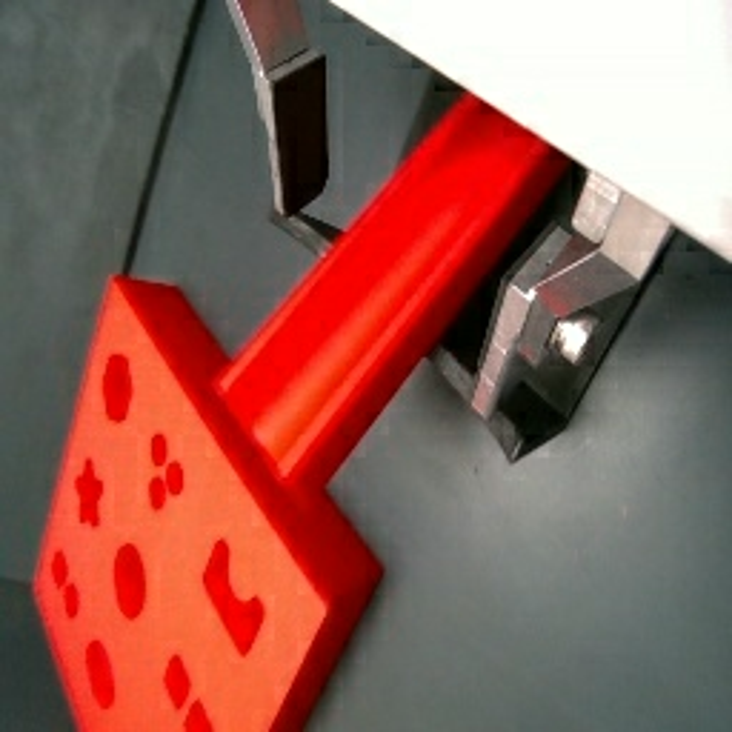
How much extra distance from the camera does point <67, 541> have compared with point <304, 161>?
Options: 32.8 cm | 20.1 cm
=> 20.1 cm
Please give distance of point <67, 541> from point <476, 596>.
Options: 30.6 cm | 13.2 cm | 20.1 cm | 8.7 cm
=> 30.6 cm
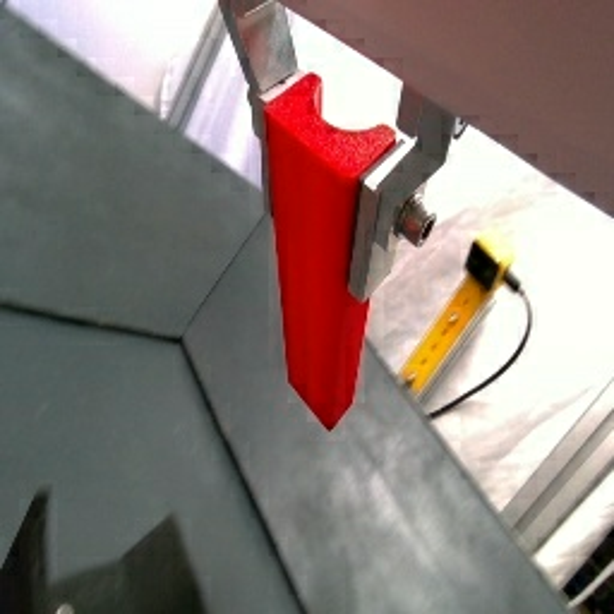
How much extra distance from the camera does point <209, 32> have compared with point <197, 524>?
Options: 56.5 cm | 122.4 cm | 12.0 cm | 26.1 cm
=> 56.5 cm
Please give distance of point <468, 154> from point <356, 195>.
Options: 27.4 cm | 91.3 cm | 15.0 cm | 50.0 cm
=> 50.0 cm
